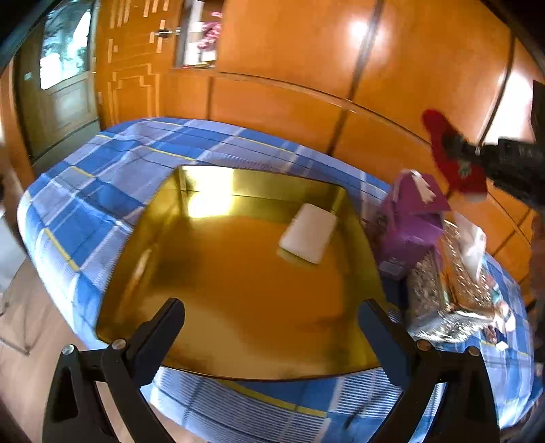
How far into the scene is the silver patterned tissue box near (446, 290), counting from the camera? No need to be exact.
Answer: The z-distance from the camera to the silver patterned tissue box near (446, 290) is 17 centimeters.
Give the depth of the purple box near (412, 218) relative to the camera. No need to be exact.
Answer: The z-distance from the camera to the purple box near (412, 218) is 20 centimeters.
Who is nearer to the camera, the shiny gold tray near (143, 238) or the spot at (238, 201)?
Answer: From the camera's viewpoint, the closer of the shiny gold tray near (143, 238) and the spot at (238, 201) is the shiny gold tray near (143, 238).
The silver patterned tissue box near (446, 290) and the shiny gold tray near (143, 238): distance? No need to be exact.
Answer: The segment joining the silver patterned tissue box near (446, 290) and the shiny gold tray near (143, 238) has a length of 36 centimeters.
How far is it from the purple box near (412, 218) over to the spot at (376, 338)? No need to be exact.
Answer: Going straight from the purple box near (412, 218) to the spot at (376, 338) covers 18 centimeters.
